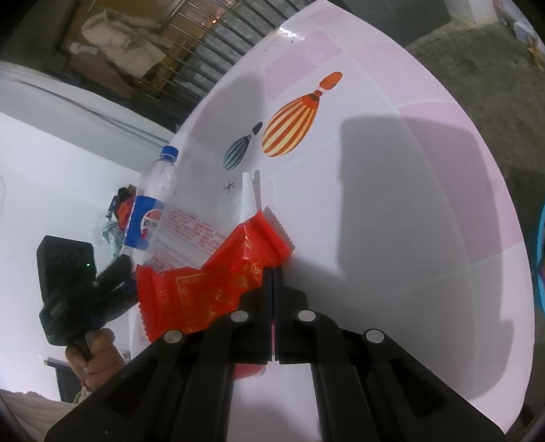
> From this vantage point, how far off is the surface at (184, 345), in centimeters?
about 6.4 cm
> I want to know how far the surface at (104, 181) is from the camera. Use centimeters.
about 127.5 cm
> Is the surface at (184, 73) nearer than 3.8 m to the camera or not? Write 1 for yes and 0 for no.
1
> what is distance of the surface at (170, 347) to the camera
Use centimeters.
about 6.1 cm
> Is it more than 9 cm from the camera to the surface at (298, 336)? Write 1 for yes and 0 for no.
0
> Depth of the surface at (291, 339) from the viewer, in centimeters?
about 7.2 cm
